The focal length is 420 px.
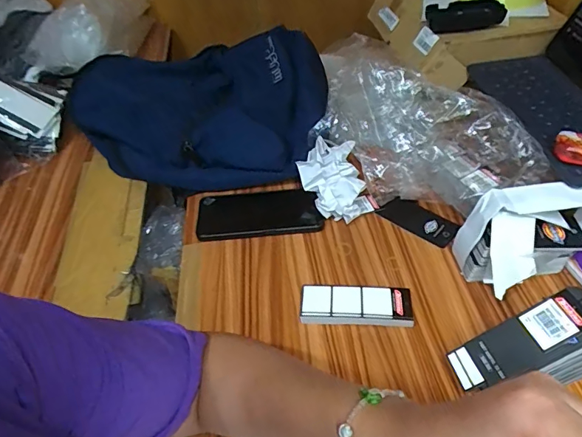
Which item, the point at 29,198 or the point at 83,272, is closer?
the point at 83,272

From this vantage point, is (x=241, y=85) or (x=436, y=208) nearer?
(x=436, y=208)

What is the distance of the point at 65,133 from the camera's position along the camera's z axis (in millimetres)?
730

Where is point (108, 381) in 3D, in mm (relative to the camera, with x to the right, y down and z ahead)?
(-114, 102, 264)

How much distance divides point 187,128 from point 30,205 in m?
0.28

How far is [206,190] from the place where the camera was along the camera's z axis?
0.63m

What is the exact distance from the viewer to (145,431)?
0.30m

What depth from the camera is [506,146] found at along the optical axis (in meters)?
0.47

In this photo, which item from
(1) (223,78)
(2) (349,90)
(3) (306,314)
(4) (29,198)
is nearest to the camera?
(3) (306,314)

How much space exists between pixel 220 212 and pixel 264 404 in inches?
14.55

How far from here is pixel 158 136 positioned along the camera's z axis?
629 mm

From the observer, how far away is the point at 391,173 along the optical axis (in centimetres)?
53.6

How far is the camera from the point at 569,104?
0.55m

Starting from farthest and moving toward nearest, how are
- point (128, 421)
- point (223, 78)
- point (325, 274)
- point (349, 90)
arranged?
point (223, 78)
point (349, 90)
point (325, 274)
point (128, 421)

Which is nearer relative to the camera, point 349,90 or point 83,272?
point 83,272

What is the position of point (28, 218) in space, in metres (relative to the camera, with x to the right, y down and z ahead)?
(-0.400, -0.001, 0.646)

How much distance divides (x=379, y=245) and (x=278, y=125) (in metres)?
0.26

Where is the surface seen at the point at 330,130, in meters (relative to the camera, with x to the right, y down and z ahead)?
(0.056, -0.126, 0.605)

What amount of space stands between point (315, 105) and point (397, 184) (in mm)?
243

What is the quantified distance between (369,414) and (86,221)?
0.52 metres

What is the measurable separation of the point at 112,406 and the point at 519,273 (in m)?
0.39

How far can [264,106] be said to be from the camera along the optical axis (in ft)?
2.18

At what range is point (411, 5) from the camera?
0.73 m
